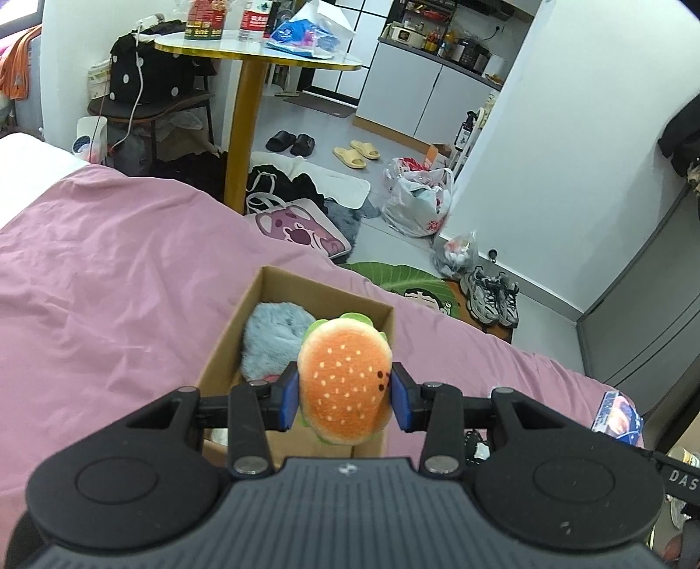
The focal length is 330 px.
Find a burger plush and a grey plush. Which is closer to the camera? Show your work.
Burger plush: at (344, 377), depth ≈ 12.9 cm
Grey plush: at (274, 342), depth ≈ 29.9 cm
Depths: 12.9 < 29.9
Closer: burger plush
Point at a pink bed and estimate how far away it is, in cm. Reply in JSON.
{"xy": [110, 285], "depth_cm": 34.9}
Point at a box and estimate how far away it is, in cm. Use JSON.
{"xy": [219, 350], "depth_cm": 25.5}
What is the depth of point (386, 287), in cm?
115.5
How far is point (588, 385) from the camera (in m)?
0.459
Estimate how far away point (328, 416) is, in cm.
12.6
